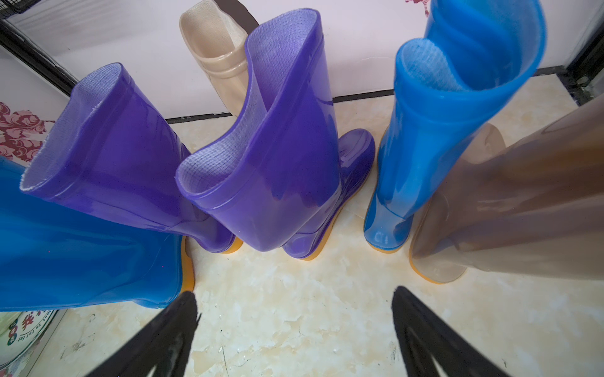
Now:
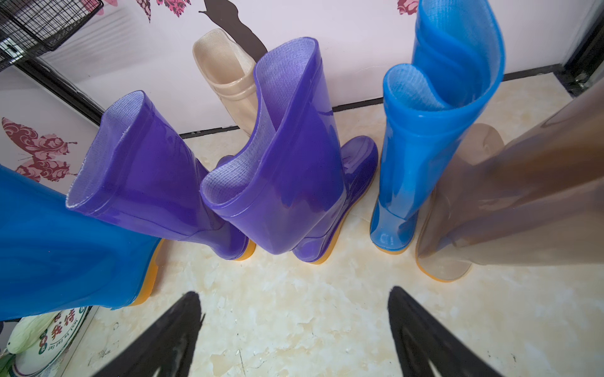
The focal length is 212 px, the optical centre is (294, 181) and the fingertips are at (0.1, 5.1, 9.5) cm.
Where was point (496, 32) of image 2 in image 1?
[534, 3]
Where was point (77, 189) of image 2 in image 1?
[35, 170]
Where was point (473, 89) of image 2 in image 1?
[497, 73]
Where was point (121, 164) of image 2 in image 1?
[90, 144]
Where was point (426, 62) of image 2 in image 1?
[444, 41]
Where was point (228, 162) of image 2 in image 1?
[210, 146]
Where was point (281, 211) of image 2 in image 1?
[270, 204]
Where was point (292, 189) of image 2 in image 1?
[284, 180]
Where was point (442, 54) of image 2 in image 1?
[463, 32]
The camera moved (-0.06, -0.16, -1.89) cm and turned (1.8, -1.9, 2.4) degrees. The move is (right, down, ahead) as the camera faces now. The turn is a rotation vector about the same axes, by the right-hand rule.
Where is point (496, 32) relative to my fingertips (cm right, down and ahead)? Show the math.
Same point in image 1: (534, 3)
Lens distortion: small
Corrected for the turn = (534, 3) rotated by (-1.8, 1.9, -2.4) degrees = (536, -2)
Parallax in x = 536 − 496 = 40 px
Pixels from centre = 536 − 294 = 242 px
Depth = (focal length × move right − pixels from centre × move ahead) ÷ parallax = (212 × (-0.06) − 242 × (-1.89)) ÷ 40 = (-12.72 − (-457.38)) ÷ 40 = 444.66 ÷ 40 = 11.1 cm
Right of the camera ≈ 10.7 cm
Down from the camera ≈ -7.3 cm
Offset = (right, down, depth) − fingertips = (10.7, -7.3, 11.1) − (0.1, 5.1, 9.5) = (10.6, -12.4, 1.6) cm
Is that point where the fingertips would close? no
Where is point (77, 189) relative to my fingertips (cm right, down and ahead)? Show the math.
Same point in image 1: (35, 170)
Lens distortion: small
Corrected for the turn = (35, 170) rotated by (-1.8, 1.9, -2.4) degrees = (52, 187)
Parallax in x = 52 − 77 = -25 px
Pixels from centre = 52 − 294 = -242 px
Depth = (focal length × move right − pixels from centre × move ahead) ÷ parallax = (212 × (-0.06) − (-242) × (-1.89)) ÷ (-25) = (-12.72 − 457.38) ÷ (-25) = -470.1 ÷ (-25) = 18.8 cm
Right of the camera = (x − centre x) × depth ÷ focal length = (77 − 294) × 18.8 ÷ 212 = -19.2 cm
Down from the camera = (y − centre y) × depth ÷ focal length = (189 − 181) × 18.8 ÷ 212 = 0.7 cm
Offset = (right, down, depth) − fingertips = (-19.2, 0.7, 18.8) − (0.1, 5.1, 9.5) = (-19.3, -4.4, 9.3) cm
Is that point where the fingertips would close? no
